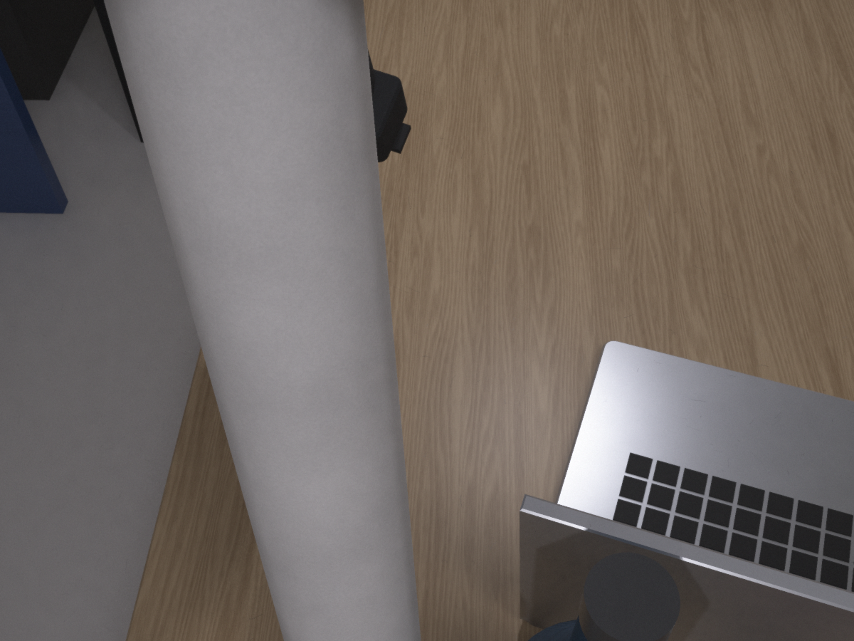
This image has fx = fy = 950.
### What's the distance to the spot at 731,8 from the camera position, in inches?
40.0 in.

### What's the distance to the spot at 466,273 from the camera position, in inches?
31.1 in.

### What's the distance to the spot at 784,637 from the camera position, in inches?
17.4 in.

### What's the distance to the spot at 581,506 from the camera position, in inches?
25.2 in.

